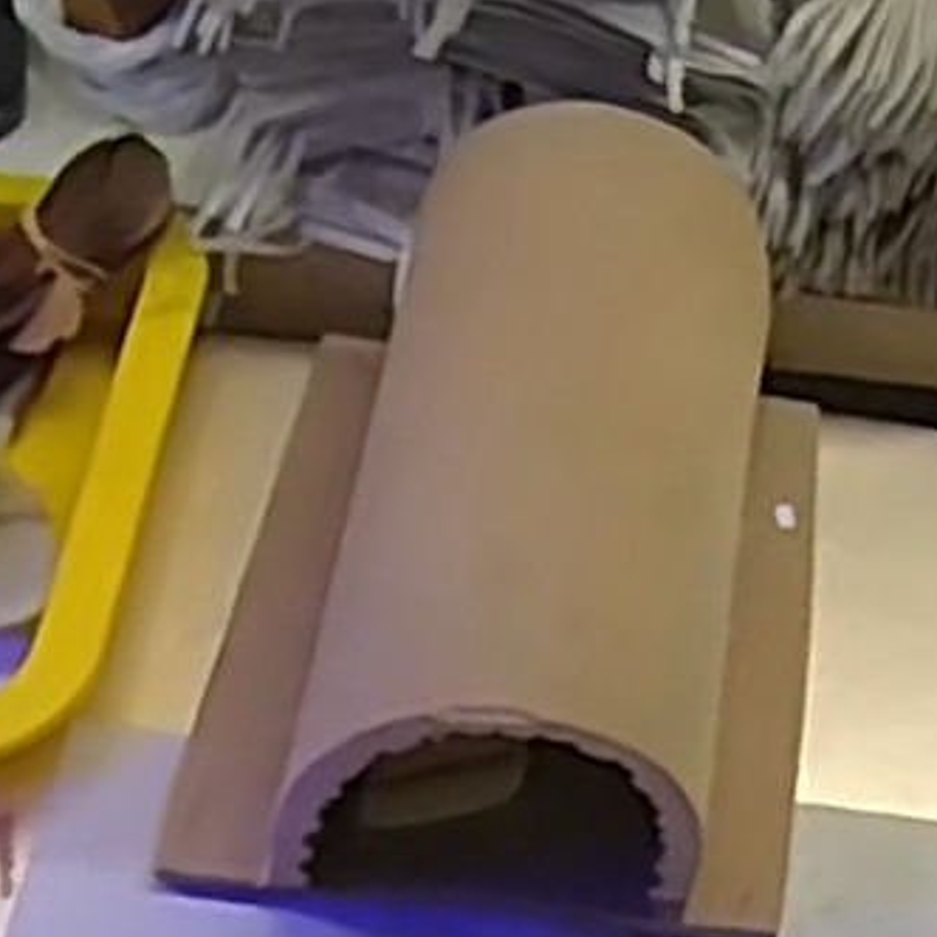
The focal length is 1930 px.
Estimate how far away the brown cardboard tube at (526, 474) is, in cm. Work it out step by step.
Edges: (558, 104), (558, 919)
Real size: about 21.8 cm
Size in the image = 919 - 104 = 815 px
Distance = focal length * real size / size in the image = 1930 * 21.8 / 815 = 51.6 cm
